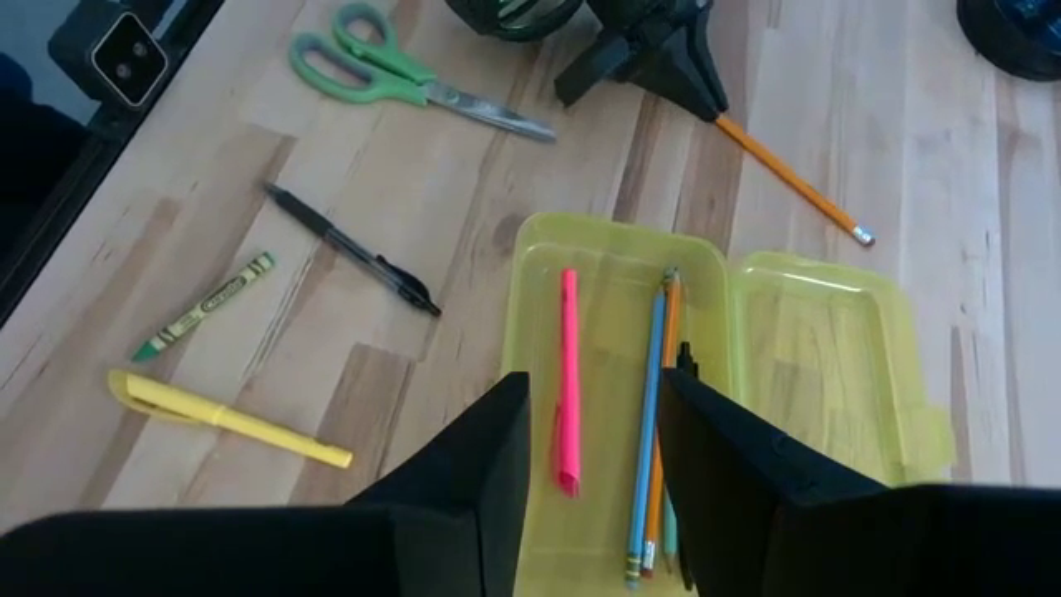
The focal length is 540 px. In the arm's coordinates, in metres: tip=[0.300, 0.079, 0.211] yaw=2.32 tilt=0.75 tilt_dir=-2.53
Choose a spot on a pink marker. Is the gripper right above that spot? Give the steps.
Pink marker: at (566, 382)
Where the gripper would land: (511, 468)
Gap right in the image ≈ 0.031 m
Gap up in the image ≈ 0.049 m
Image right, in the arm's axes = (cos(yaw), sin(yaw)) = (cos(2.32), sin(2.32)) = (-0.681, 0.732)
Image up, in the arm's axes = (-sin(yaw), cos(yaw)) = (-0.732, -0.681)
Move = gap right × image right + gap up × image up = 0.031 × (-0.681, 0.732) + 0.049 × (-0.732, -0.681) = (-0.057, -0.011) m
Goal = tip + move = (0.300, 0.079) + (-0.057, -0.011) = (0.243, 0.068) m
Length of the move = √((-0.057)² + (-0.011)²) = 0.058 m
Lined up (within 0.02 m)? 0.058 ≥ 0.02, so no
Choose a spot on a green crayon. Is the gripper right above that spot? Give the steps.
Green crayon: at (209, 305)
Where the gripper would land: (511, 468)
Gap right in the image ≈ -0.179 m
Gap up in the image ≈ 0.088 m
Image right, in the arm's axes = (cos(yaw), sin(yaw)) = (cos(2.32), sin(2.32)) = (-0.681, 0.732)
Image up, in the arm's axes = (-sin(yaw), cos(yaw)) = (-0.732, -0.681)
Move = gap right × image right + gap up × image up = -0.179 × (-0.681, 0.732) + 0.088 × (-0.732, -0.681) = (0.057, -0.191) m
Goal = tip + move = (0.300, 0.079) + (0.057, -0.191) = (0.357, -0.112) m
Length of the move = √(0.057² + (-0.191)²) = 0.199 m
Lined up (within 0.02 m)? 0.199 ≥ 0.02, so no
